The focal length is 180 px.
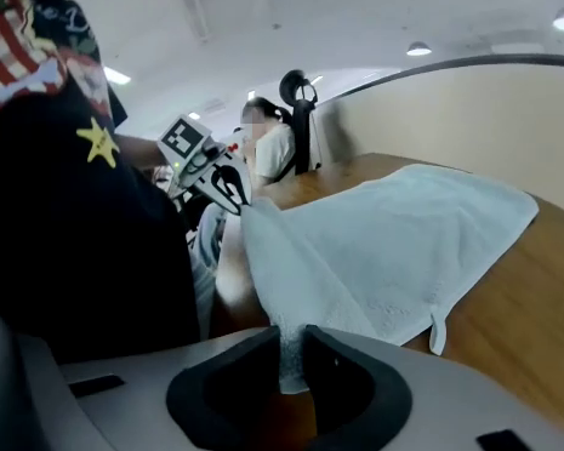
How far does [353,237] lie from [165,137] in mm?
318

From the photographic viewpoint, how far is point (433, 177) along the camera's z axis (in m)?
0.315

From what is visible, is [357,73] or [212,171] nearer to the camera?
[212,171]

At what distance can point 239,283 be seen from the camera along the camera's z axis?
0.787 feet

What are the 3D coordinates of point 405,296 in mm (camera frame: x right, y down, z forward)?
(115, 65, 141)

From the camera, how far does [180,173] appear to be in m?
0.283

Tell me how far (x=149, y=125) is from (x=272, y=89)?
2.692 metres

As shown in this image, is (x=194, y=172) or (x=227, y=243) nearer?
(x=194, y=172)

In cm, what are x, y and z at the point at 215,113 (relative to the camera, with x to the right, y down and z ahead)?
(-144.0, -241.1, 353.1)

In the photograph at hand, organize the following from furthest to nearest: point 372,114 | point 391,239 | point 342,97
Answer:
point 342,97 → point 372,114 → point 391,239

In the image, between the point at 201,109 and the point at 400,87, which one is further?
the point at 201,109

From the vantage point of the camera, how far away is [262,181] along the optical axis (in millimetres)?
808

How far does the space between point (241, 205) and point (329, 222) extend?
157mm

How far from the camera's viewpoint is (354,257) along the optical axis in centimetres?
19.4

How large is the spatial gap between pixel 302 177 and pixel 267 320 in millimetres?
521

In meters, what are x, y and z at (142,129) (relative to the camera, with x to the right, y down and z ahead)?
(-3.013, -2.110, 3.235)

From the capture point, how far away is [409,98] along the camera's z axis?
0.398 metres

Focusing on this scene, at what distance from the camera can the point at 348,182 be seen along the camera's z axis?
448 mm

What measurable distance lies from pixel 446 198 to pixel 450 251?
133 millimetres

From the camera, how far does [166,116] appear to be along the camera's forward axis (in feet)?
10.647

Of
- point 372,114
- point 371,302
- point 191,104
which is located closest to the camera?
point 371,302

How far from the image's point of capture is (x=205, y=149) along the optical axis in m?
0.287
